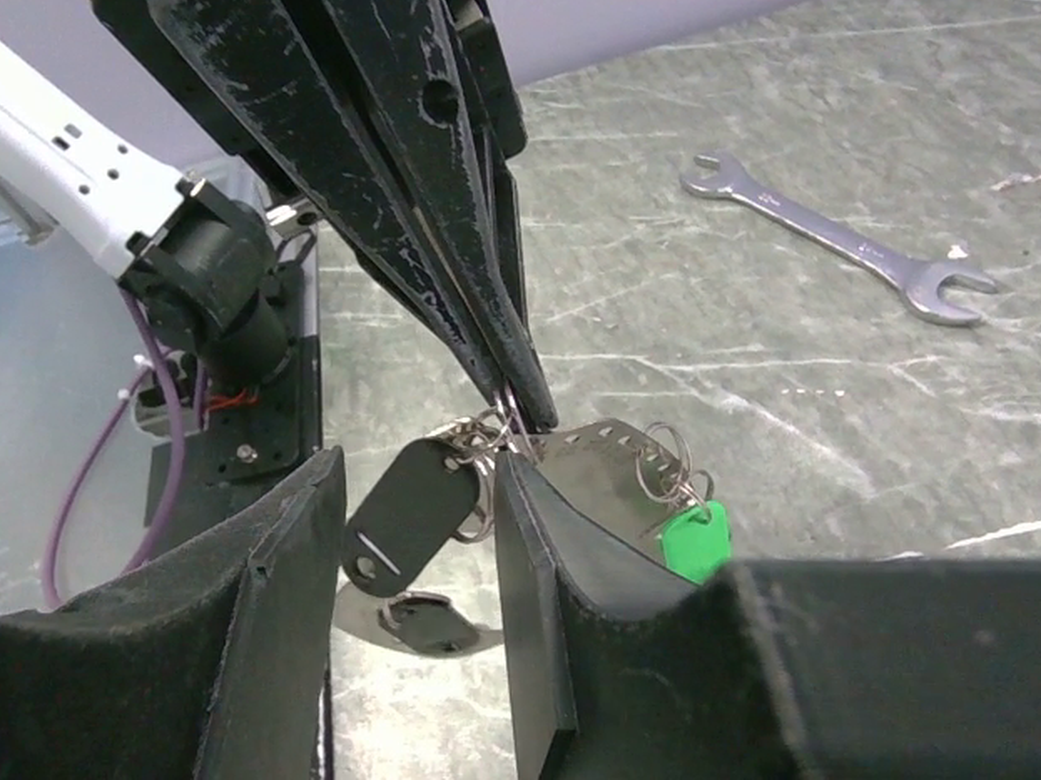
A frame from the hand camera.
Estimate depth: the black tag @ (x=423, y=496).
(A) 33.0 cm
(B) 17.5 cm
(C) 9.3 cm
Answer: B
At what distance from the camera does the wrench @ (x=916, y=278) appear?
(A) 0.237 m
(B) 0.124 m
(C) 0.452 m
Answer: C
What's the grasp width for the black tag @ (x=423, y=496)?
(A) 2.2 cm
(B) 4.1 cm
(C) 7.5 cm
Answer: A
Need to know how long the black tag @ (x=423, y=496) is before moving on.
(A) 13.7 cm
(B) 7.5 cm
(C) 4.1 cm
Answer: C
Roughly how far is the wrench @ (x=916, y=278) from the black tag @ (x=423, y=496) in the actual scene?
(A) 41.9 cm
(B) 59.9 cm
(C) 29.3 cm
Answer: A
